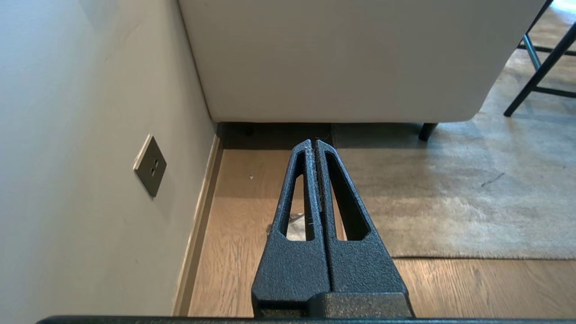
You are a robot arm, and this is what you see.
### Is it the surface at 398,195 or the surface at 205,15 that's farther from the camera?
The surface at 398,195

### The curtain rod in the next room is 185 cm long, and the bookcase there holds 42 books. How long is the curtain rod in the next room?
185 cm

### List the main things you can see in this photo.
Gripper, wall, wall outlet, sofa, rug, wooden floor, dark furniture legs, small pale item

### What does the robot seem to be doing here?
Reaching toward a small item on the floor

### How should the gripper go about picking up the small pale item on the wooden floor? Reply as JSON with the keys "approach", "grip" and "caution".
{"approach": "lower the open fingers from above", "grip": "close gently around the item", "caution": "avoid hitting the floor, the wall or the sofa"}

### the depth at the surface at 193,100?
Approx. 77.8 cm

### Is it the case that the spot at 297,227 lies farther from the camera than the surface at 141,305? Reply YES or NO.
YES

